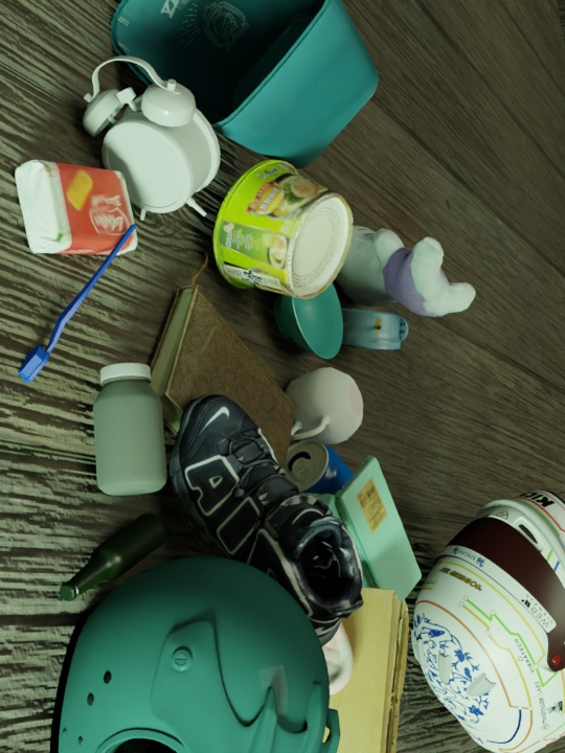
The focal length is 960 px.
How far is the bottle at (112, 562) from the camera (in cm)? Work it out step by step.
Edge pixels: (59, 598), (162, 520)
Real size ≈ 10.8 cm
Size in pixels = √((162 - 59)² + (598 - 520)²) = 129 px
Depth = focal length · real size / size in pixels = 960 · 10.8 / 129 = 80.4 cm
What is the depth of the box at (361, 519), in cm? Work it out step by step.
Edge pixels: (347, 482), (408, 594)
Real size ≈ 13.8 cm
Size in pixels = √((408 - 347)² + (594 - 482)²) = 128 px
Depth = focal length · real size / size in pixels = 960 · 13.8 / 128 = 103.5 cm
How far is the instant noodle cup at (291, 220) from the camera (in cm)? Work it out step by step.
Edge pixels: (213, 229), (353, 229)
Real size ≈ 15.2 cm
Size in pixels = 353 - 213 = 140 px
Depth = focal length · real size / size in pixels = 960 · 15.2 / 140 = 104.2 cm
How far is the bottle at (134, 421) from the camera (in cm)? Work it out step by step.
Edge pixels: (125, 362), (133, 495)
Real size ≈ 11.5 cm
Size in pixels = √((133 - 125)² + (495 - 362)²) = 133 px
Depth = focal length · real size / size in pixels = 960 · 11.5 / 133 = 83.0 cm
